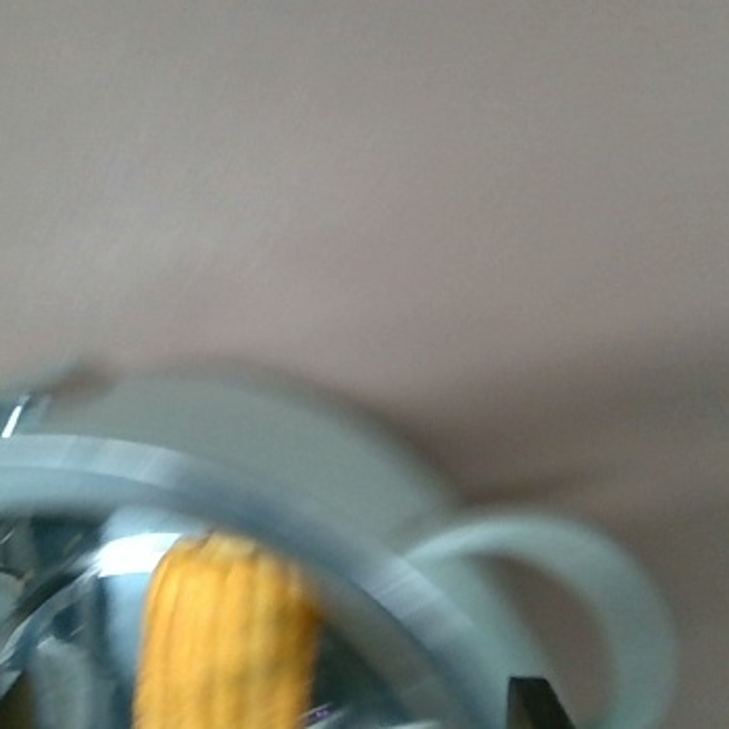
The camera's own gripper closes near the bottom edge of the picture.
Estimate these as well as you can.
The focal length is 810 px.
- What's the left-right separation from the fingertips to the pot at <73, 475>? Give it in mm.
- left by 51 millimetres
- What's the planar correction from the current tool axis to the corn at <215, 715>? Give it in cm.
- left by 1.7 centimetres and down by 2.2 centimetres
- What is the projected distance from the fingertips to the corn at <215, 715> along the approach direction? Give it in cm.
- about 3.5 centimetres
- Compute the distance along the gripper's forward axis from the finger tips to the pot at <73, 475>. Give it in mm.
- about 37 millimetres
